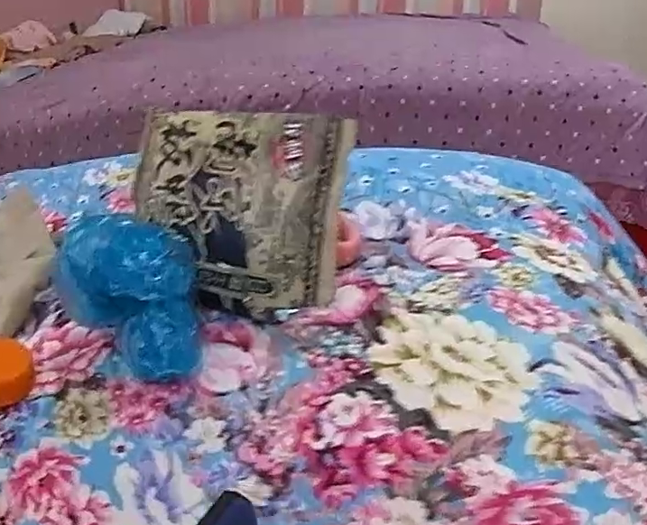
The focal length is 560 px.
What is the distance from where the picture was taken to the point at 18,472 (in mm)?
190

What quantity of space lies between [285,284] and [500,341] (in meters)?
0.100

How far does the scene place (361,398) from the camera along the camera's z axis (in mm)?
207

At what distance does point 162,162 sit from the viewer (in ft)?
0.892

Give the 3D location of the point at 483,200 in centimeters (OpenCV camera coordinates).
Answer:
(9.8, -4.0, 33.6)

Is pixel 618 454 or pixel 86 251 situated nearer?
pixel 618 454

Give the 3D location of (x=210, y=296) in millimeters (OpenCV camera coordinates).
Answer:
(-56, 15, 270)

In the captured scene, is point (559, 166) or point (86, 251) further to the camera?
point (559, 166)

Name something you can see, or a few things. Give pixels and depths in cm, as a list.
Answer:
- patterned packet (245,211): 26.3 cm

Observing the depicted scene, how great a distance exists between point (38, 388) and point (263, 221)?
13.4 centimetres

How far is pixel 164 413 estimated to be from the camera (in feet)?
0.701

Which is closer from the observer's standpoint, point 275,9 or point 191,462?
point 191,462

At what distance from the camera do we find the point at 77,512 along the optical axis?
6.76 inches

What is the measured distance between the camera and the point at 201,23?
2.826 meters

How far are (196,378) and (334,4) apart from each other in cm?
282.2

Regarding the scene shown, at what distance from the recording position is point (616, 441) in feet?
0.546

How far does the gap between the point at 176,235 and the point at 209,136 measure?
0.165ft

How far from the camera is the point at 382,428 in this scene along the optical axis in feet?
0.632
